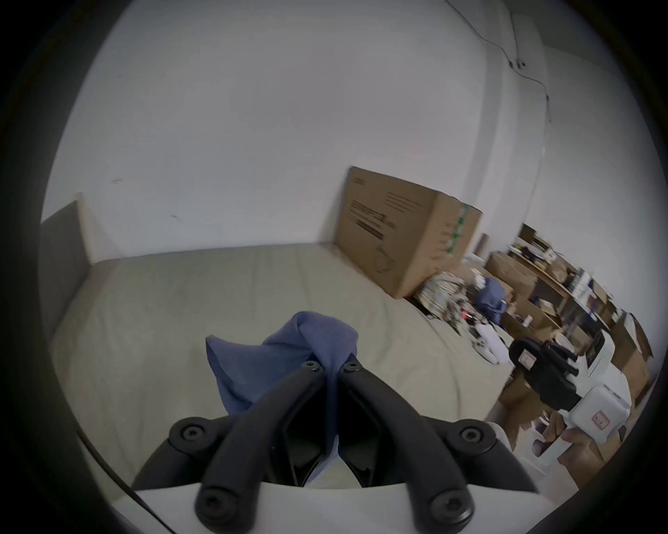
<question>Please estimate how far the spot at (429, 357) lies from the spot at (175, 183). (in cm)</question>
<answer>125.0</answer>
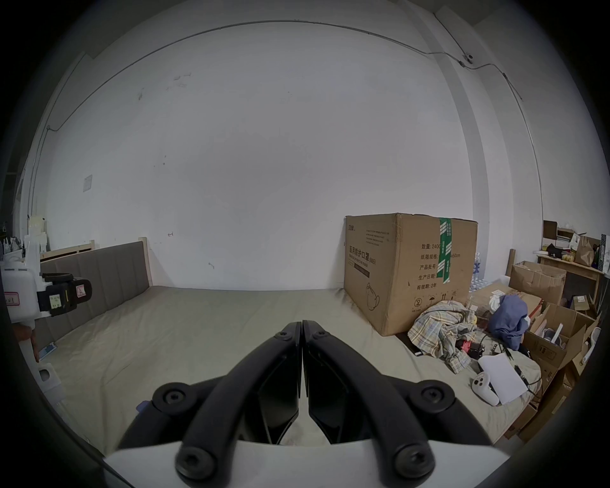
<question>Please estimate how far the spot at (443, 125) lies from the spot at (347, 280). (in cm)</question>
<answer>163.6</answer>
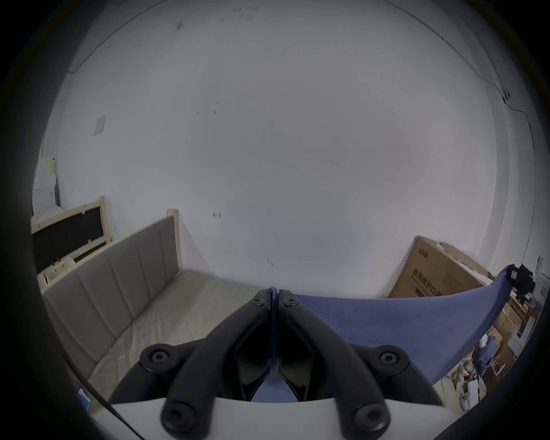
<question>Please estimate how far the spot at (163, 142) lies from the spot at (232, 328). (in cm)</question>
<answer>82.2</answer>
